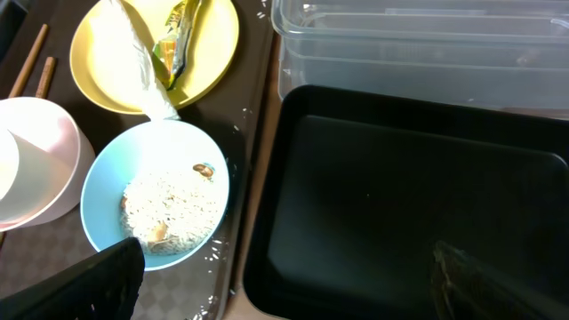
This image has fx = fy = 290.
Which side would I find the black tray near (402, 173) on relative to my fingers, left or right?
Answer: For the black tray near (402, 173), it's right.
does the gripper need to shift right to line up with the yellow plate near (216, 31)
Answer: no
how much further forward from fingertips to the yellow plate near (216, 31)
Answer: I'd say 27.2cm.
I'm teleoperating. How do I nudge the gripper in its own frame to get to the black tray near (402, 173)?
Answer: It's 10.9cm to the right, 5.1cm down and 16.3cm forward in the gripper's frame.
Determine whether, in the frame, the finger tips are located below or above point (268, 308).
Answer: In the frame, the finger tips are above point (268, 308).
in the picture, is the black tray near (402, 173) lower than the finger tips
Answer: No.
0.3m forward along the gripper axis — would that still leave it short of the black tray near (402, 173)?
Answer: no
